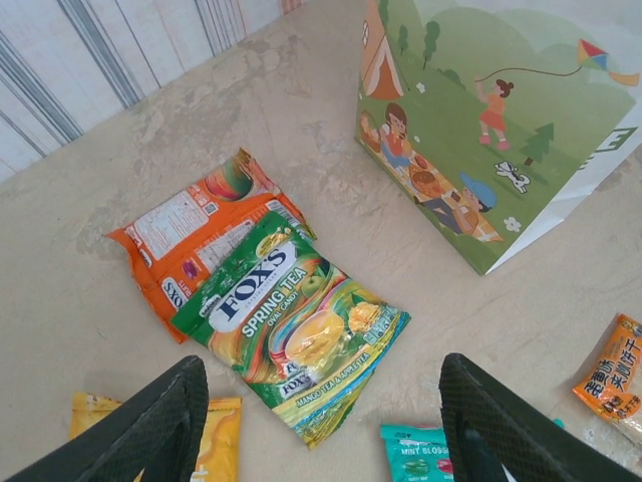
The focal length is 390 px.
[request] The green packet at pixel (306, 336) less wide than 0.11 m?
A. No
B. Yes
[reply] A
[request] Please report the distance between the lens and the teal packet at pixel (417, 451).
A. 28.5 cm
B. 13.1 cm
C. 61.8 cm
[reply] A
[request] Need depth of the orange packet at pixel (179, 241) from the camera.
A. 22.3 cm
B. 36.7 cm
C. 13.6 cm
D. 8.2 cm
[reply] B
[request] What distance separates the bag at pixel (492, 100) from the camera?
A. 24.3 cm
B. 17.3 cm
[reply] A
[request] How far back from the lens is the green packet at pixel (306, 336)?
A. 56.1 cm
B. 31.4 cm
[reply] B
